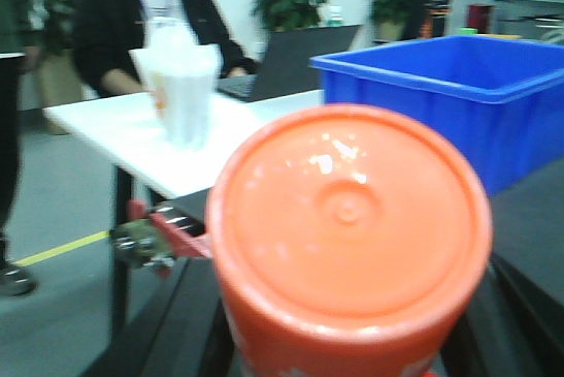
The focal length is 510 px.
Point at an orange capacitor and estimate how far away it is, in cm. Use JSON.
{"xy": [350, 229], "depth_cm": 8.3}
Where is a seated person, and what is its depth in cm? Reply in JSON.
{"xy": [144, 12], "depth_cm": 211.0}
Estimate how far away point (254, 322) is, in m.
0.079
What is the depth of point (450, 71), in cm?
110.5
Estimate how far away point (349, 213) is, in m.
0.084
